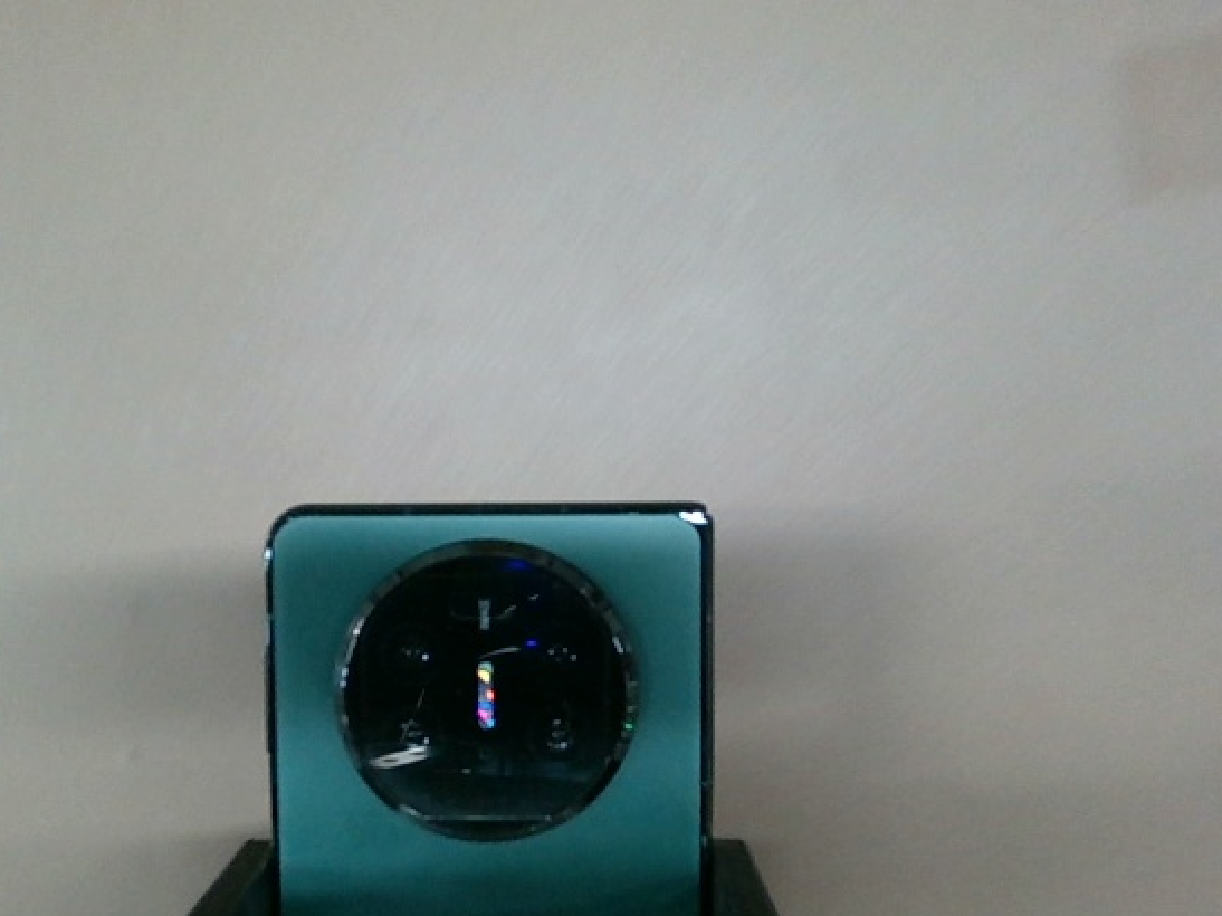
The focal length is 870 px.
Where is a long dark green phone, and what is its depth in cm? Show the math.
Position in the image: (488, 671)
Edge pixels: (273, 787), (707, 787)
Apparent span = 707 − 273 = 434 px
Physical span ≈ 7.0 cm
Depth = focal length × physical span ÷ apparent span = 870 × 7.0 ÷ 434 = 14.0 cm
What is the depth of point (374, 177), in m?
0.17
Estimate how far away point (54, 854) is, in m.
0.18
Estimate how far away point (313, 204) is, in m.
0.17
